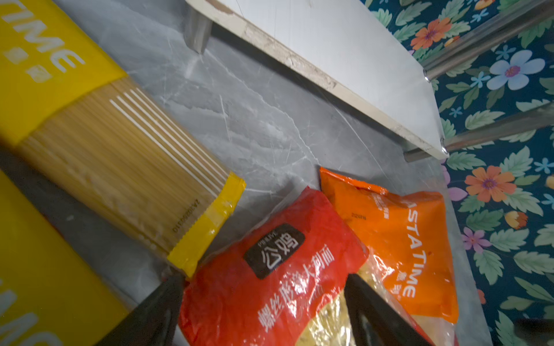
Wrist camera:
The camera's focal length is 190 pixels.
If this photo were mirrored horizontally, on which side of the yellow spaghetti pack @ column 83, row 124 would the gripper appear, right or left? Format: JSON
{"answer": "left"}
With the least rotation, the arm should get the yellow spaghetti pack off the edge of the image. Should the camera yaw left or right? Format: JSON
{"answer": "right"}
